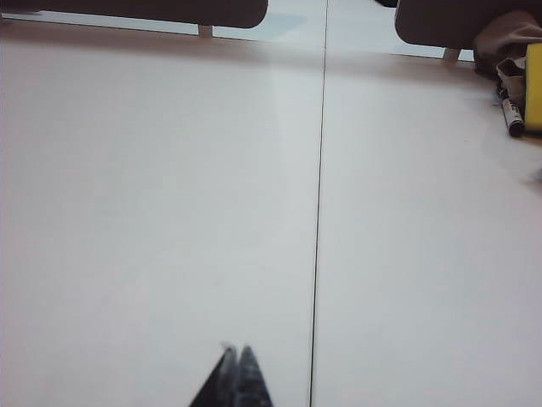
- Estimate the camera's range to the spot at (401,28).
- 60.2 centimeters.
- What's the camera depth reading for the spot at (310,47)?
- 65.2 centimeters.
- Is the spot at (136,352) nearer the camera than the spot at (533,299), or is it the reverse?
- The spot at (136,352).
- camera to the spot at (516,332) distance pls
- 23.8 centimeters.
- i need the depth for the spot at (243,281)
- 25.6 centimeters.
